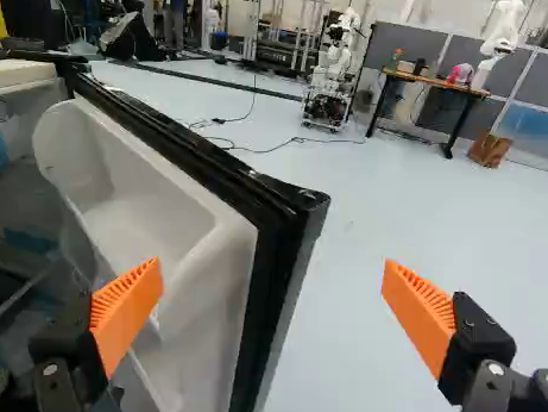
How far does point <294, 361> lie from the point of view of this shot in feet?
~3.1 feet.
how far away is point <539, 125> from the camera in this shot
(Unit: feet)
~10.3 feet.
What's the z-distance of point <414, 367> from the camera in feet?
~3.4 feet.
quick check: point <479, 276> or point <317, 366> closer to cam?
Point <317, 366>.
